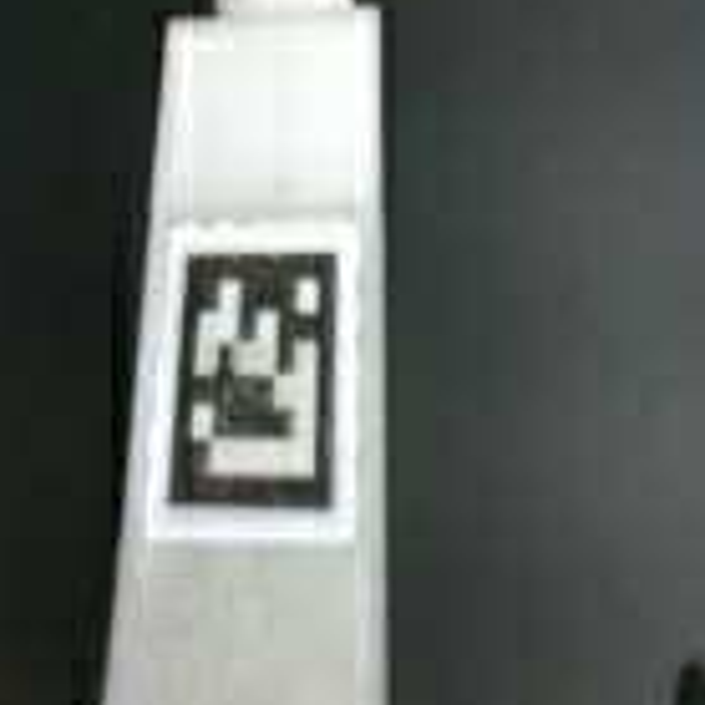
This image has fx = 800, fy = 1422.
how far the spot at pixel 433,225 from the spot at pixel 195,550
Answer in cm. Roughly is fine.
6
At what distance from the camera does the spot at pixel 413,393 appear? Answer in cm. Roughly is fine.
13
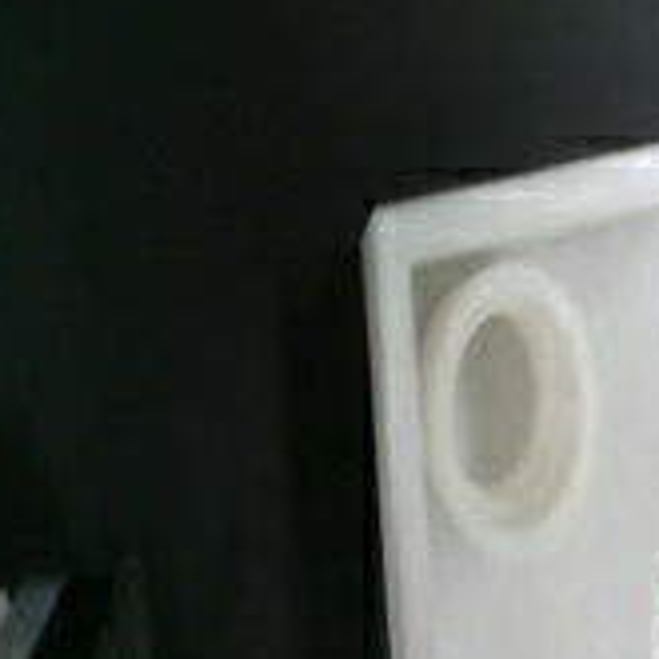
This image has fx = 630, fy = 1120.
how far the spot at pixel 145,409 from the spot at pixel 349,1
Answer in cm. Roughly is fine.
7
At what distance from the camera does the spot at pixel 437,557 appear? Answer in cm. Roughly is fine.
15
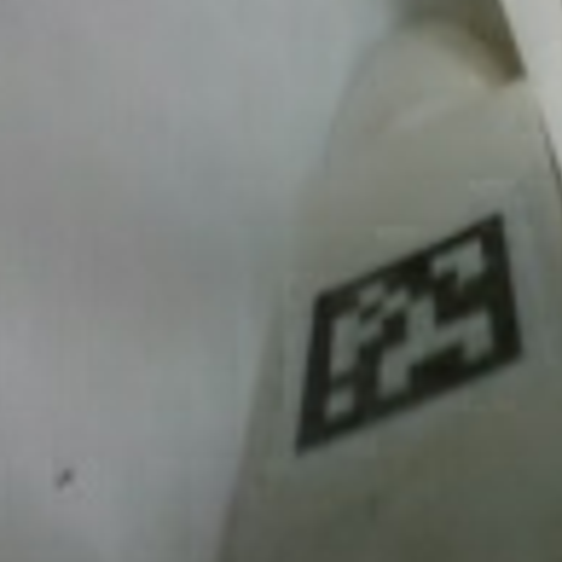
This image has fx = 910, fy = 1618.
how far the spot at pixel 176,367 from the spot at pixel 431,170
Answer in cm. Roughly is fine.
7
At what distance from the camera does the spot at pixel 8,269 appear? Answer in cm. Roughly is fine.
16
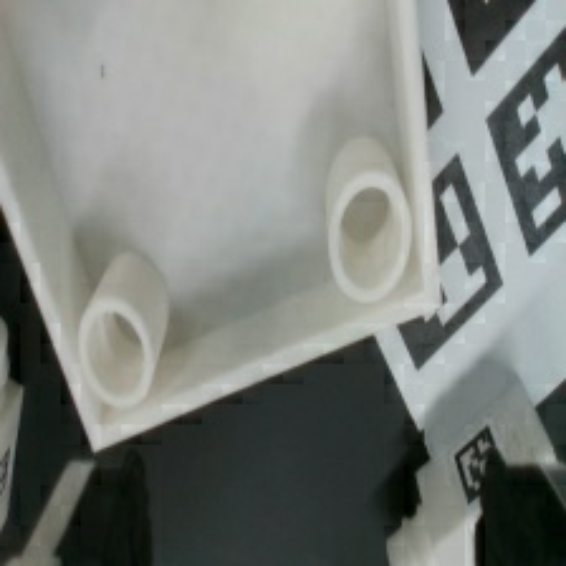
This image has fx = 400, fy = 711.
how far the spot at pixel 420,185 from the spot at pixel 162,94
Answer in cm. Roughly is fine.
11
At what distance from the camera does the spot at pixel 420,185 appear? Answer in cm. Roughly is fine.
15
